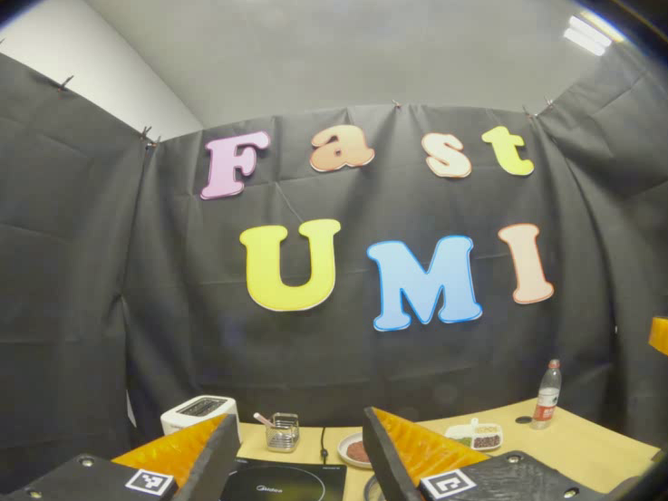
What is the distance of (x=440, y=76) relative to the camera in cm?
203.1

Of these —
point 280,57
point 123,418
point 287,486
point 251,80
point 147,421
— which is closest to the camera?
point 287,486

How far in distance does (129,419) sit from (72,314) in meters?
0.488

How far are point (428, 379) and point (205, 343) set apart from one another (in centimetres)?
76.7

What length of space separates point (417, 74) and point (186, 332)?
9.009 ft

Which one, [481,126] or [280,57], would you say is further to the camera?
[280,57]

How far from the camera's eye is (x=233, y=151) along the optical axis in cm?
117.8

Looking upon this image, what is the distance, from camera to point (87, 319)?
69.1cm

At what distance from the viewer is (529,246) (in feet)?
3.059

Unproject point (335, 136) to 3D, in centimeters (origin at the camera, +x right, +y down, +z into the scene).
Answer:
(1.8, -57.1, 118.9)

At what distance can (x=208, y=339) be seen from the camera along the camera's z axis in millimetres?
884

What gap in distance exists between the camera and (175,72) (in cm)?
194.0

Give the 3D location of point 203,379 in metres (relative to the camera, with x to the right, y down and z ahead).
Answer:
(-0.447, 0.506, 0.840)

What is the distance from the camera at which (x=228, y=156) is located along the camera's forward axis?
116.8 cm

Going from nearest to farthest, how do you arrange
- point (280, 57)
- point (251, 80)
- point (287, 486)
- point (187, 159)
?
point (287, 486), point (187, 159), point (280, 57), point (251, 80)

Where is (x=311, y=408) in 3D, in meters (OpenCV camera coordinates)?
(-0.063, 0.588, 0.823)

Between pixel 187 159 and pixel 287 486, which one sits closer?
pixel 287 486

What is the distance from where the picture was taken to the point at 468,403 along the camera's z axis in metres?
0.778

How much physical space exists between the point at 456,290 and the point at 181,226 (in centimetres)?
105.9

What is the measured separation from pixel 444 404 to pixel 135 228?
141.5 cm

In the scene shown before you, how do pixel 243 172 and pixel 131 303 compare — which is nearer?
pixel 131 303

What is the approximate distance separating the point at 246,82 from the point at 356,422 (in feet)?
9.890

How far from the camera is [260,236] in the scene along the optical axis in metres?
1.003
